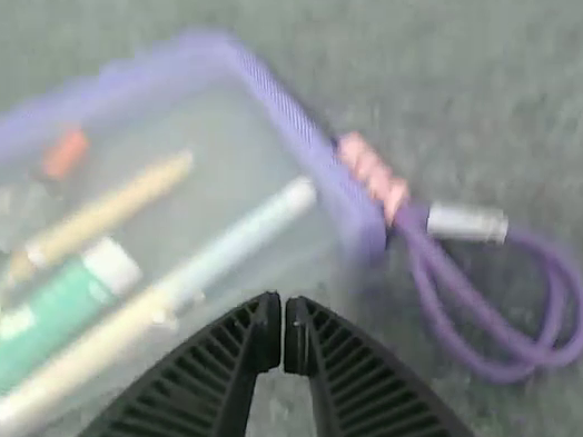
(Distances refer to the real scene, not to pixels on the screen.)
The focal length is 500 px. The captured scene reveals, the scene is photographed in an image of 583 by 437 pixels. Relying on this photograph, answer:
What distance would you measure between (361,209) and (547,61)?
0.148 metres

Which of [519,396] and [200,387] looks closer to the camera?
[200,387]

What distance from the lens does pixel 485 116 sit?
0.785ft

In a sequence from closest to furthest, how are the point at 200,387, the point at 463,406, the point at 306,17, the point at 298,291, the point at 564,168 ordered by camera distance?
the point at 200,387
the point at 463,406
the point at 298,291
the point at 564,168
the point at 306,17

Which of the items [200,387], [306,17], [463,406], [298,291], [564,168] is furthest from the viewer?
[306,17]

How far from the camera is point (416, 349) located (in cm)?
18.5

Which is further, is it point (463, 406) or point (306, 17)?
point (306, 17)

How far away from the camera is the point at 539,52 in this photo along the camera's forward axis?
259 millimetres

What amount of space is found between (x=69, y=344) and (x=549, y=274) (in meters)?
0.183

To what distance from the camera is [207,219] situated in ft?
0.708

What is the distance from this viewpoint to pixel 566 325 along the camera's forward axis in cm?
18.6

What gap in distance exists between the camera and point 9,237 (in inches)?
8.31

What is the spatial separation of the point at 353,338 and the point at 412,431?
27 millimetres

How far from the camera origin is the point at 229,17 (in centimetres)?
28.0

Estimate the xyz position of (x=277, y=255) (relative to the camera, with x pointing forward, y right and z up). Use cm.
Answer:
(20.7, -0.6, -1.5)

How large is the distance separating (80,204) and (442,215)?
15.1 cm

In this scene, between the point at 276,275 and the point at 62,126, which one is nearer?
the point at 276,275

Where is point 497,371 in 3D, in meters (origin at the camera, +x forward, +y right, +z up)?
(0.177, 0.074, -0.055)

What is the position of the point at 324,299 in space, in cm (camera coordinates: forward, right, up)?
(19.7, 1.3, -3.2)

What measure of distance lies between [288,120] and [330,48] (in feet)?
0.225

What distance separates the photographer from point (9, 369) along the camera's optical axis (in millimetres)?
173

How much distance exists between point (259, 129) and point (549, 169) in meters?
0.135

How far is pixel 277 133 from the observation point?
0.235m
